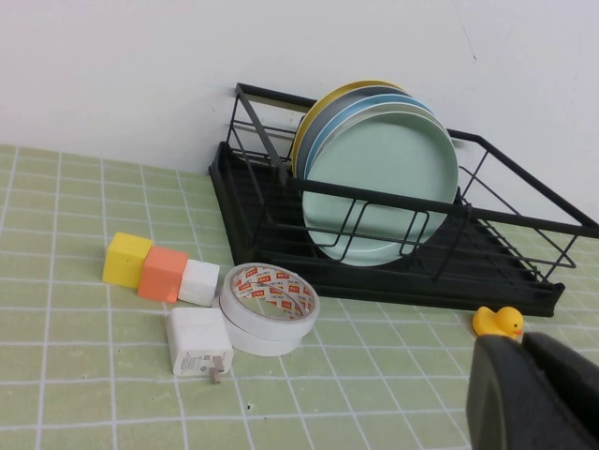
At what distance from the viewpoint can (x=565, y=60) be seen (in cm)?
88.2

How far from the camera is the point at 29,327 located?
460 mm

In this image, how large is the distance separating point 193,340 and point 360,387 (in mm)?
158

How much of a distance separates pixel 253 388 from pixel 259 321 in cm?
5.7

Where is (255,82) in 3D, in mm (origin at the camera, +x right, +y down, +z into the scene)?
(-54, -205, 771)

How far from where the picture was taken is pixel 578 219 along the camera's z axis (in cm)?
76.5

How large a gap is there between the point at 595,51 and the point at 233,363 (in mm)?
768

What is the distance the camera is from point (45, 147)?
73.8cm

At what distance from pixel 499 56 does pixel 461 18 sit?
9.4 centimetres

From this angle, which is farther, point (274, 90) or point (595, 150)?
point (595, 150)

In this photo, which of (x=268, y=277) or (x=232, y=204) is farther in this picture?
(x=232, y=204)

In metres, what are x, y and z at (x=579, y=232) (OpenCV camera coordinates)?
(0.336, 0.000, 0.675)

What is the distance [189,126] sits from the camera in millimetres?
777

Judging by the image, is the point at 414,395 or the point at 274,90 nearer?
the point at 414,395

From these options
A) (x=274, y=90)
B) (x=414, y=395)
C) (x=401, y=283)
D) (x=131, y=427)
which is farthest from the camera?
(x=274, y=90)

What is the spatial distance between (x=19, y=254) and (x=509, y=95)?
729mm

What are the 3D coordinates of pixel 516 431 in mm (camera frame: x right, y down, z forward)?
(30, 27, 78)

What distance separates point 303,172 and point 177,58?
0.239 m

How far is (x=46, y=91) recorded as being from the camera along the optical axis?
27.75 inches

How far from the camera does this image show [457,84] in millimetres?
854

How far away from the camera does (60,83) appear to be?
705mm

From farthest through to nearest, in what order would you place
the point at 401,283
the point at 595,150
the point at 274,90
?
the point at 595,150 > the point at 274,90 > the point at 401,283

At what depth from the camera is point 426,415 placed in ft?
1.641
